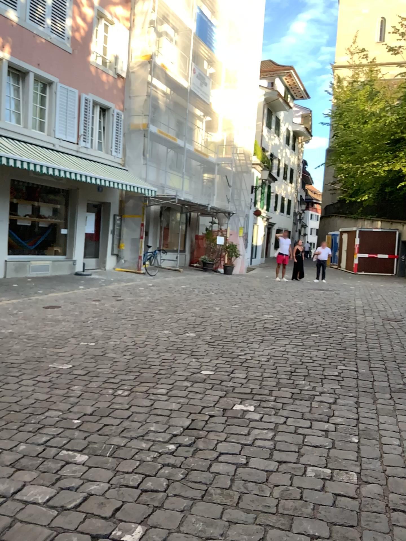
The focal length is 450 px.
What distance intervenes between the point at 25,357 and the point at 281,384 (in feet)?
8.23

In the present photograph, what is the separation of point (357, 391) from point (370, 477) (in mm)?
1336

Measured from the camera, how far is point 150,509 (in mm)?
2055

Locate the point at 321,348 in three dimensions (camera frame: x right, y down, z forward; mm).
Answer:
(1269, 896, 4824)

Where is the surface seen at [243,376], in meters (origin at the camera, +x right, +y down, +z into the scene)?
(0.35, 0.97, 3.92)

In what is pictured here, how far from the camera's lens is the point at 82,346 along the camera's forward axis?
4.88 m

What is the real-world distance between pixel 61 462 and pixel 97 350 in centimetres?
230

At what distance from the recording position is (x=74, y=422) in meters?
2.95

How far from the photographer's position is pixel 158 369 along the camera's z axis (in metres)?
4.08

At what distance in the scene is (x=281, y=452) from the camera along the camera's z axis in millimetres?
2570

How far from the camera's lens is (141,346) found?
4.89 meters

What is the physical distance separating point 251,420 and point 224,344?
199 cm

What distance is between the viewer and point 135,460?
2.46 meters

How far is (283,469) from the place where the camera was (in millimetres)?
2385

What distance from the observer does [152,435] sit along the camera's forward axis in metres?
2.77

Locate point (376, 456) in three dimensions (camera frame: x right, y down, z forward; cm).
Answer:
(97, 107, 253)

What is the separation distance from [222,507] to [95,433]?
1.05 m
